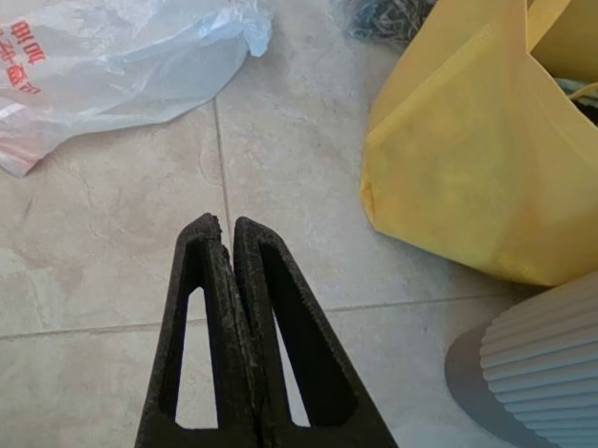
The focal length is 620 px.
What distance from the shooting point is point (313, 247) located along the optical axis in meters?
0.710

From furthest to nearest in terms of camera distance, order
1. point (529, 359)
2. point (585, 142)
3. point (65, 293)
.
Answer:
point (65, 293), point (529, 359), point (585, 142)

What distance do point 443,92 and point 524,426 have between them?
0.316 meters

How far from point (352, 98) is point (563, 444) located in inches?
17.10

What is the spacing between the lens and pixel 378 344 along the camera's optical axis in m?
0.686

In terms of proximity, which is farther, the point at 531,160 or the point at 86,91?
the point at 86,91

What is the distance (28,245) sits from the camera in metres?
0.659

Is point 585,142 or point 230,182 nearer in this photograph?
point 585,142

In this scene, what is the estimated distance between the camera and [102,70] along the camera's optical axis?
2.191ft

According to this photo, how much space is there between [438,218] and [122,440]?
0.392m

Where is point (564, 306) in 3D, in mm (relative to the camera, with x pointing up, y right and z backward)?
(-64, 196, -508)

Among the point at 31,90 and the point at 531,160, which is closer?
the point at 531,160

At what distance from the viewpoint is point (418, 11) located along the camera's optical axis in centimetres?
76.4

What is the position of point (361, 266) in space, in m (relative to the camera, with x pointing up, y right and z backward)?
(-0.049, 0.065, -0.712)

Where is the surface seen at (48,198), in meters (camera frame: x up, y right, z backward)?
(0.031, -0.290, -0.680)

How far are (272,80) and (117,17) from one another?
203mm

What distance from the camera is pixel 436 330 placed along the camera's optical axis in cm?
70.3

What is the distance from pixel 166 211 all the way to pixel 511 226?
35.4 cm

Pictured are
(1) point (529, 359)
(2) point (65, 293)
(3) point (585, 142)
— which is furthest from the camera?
(2) point (65, 293)

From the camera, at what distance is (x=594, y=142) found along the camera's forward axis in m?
0.425

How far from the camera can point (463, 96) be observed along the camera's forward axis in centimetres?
58.1

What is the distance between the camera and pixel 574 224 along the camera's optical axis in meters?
0.507

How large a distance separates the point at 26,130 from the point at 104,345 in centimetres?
25.9
